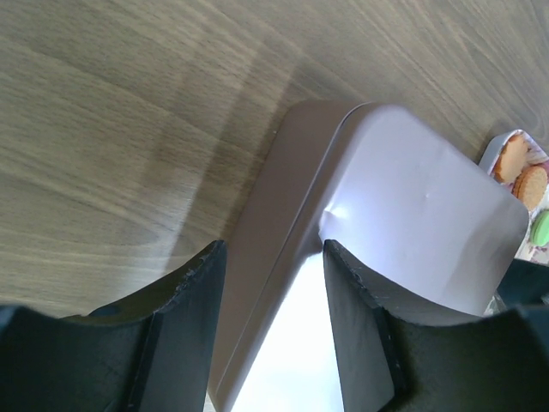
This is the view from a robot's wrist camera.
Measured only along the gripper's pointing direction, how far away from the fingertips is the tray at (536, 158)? approximately 6.7 inches
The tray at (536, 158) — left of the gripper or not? nope
